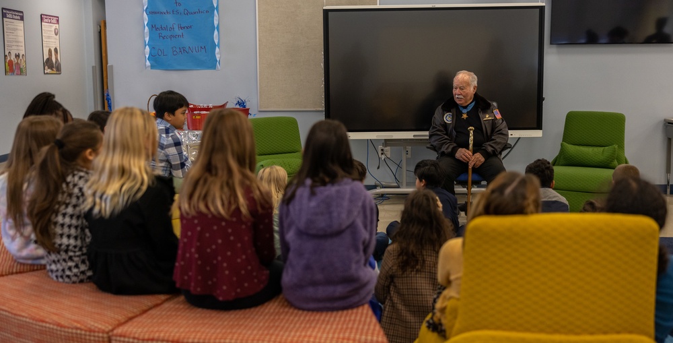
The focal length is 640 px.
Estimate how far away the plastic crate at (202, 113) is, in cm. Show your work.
Endpoints: (187, 108), (226, 106)
True span ≈ 31.1 cm
Span in pixels = √((226 - 187)² + (108 - 106)²) = 39 px
Distance = focal length × true span / span in pixels = 640 × 31.1 / 39 = 510.4 cm
